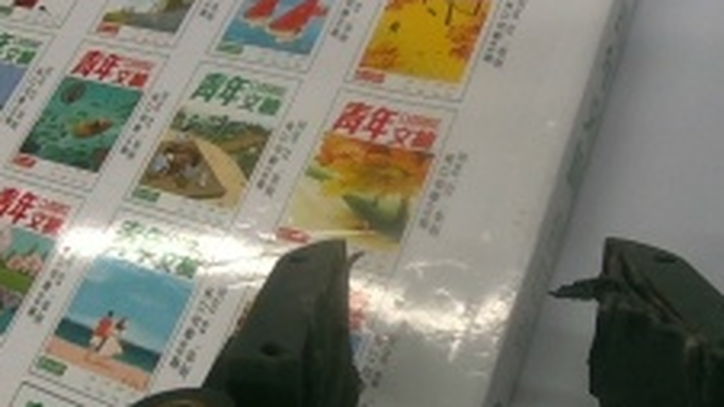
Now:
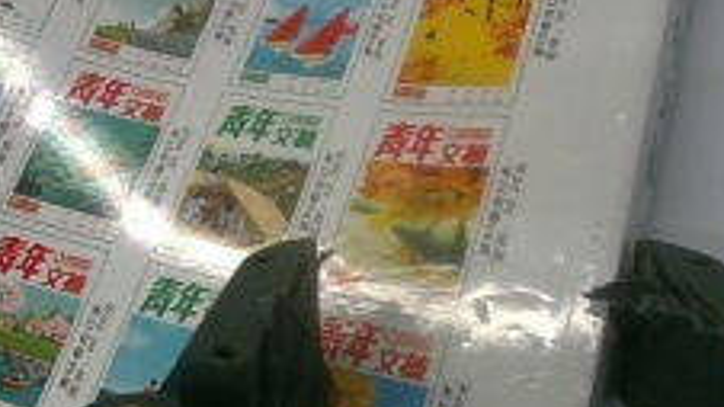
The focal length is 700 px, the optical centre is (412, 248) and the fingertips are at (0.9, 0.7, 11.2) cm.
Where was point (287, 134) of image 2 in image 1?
[254, 101]
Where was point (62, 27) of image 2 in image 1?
[79, 18]
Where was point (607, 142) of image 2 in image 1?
[537, 144]
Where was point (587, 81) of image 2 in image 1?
[527, 90]
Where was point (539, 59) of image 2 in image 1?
[488, 64]
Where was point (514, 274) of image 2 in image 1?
[446, 247]
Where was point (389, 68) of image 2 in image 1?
[352, 52]
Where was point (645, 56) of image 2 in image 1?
[578, 75]
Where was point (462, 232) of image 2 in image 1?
[405, 206]
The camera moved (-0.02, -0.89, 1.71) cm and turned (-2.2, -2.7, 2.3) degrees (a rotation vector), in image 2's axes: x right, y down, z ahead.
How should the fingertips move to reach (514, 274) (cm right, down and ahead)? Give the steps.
Match in image 1: (446, 247)
Lens distortion: small
Corrected for the turn = (446, 247) rotated by (2.2, 2.7, -2.3) degrees = (479, 218)
Shift in y = 218 - 274 = -56 px
Pixels from centre = 218 - 248 = -30 px
Depth = (focal length × move down - pixels from centre × move ahead) / shift = (700 × (-0.89) - (-30) × 1.71) / (-56) = (-623 - (-51.3)) / (-56) = -571.7 / (-56) = 10.2 cm
Right of the camera = (x - centre x) × depth / focal length = (514 - 412) × 10.2 / 700 = 1.5 cm
Down from the camera = (y - centre y) × depth / focal length = (274 - 248) × 10.2 / 700 = 0.4 cm
From the fingertips = (right, down, depth) - fingertips = (1.5, 0.4, 10.2) - (0.9, 0.7, 11.2) = (0.6, -0.3, -1.0) cm
Between the fingers? yes
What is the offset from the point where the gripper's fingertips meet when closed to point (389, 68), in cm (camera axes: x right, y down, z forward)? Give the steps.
Match in image 1: (352, 52)
Lens distortion: too large to triangulate
Depth by eye ≈ 12.3 cm
Right of the camera = (x - centre x) × depth / focal length = (389 - 412) × 12.3 / 700 = -0.4 cm
Down from the camera = (y - centre y) × depth / focal length = (68 - 248) × 12.3 / 700 = -3.2 cm
From the fingertips = (right, down, depth) - fingertips = (-0.4, -3.2, 12.3) - (0.9, 0.7, 11.2) = (-1.3, -3.9, 1.1) cm
Between the fingers? no
